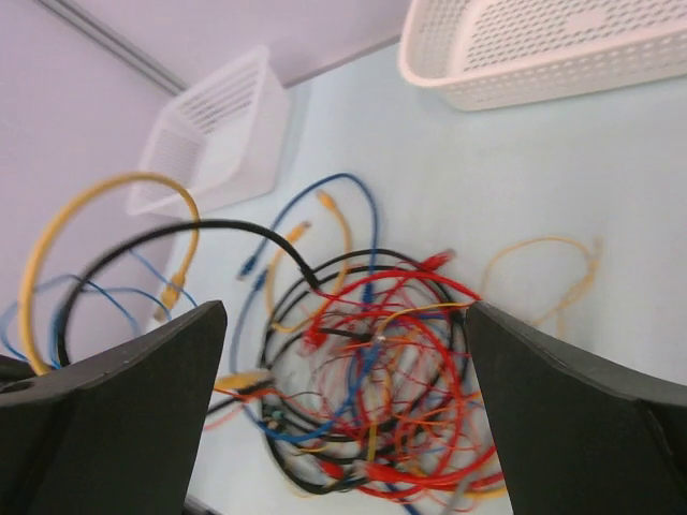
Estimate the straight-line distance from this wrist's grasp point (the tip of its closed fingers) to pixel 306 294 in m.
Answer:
0.424

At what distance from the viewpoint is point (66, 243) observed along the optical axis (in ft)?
2.461

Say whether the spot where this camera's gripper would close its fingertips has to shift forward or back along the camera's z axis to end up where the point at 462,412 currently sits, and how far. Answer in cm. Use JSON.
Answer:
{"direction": "forward", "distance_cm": 22.2}

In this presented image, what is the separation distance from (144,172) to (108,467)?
880mm

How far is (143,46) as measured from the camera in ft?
2.650

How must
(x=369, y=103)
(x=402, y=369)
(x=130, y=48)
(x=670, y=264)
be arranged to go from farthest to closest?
(x=130, y=48) → (x=369, y=103) → (x=402, y=369) → (x=670, y=264)

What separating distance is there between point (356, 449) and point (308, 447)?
6.4 cm

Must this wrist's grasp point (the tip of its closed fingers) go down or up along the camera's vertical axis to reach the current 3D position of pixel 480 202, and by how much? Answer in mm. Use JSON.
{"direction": "up", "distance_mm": 79}

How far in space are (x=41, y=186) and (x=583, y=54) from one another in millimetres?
824

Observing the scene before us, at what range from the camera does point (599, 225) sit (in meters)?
0.368

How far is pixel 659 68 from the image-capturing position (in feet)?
1.173

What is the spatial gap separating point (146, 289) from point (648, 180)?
84.6 cm

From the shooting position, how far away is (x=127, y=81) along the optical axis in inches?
32.93

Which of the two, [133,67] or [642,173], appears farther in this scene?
[133,67]

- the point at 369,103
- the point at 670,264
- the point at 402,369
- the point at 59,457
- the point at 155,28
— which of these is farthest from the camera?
the point at 155,28

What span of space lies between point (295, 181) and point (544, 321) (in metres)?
0.435

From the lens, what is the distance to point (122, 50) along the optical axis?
2.650 ft

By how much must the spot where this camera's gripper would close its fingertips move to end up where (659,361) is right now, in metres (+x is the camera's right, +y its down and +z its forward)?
(0.234, 0.059, 0.161)

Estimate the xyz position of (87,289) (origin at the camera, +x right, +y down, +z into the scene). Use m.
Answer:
(-0.485, 0.054, 0.773)

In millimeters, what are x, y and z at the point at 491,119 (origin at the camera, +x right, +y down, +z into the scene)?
(163, -160, 476)

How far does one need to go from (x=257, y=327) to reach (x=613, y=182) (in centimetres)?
47.2

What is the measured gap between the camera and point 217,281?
0.716m

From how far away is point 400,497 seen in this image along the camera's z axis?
1.256 ft

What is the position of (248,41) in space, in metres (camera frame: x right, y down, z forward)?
(-0.178, -0.390, 0.742)

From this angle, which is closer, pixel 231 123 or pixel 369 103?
pixel 369 103

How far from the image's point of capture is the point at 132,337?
831mm
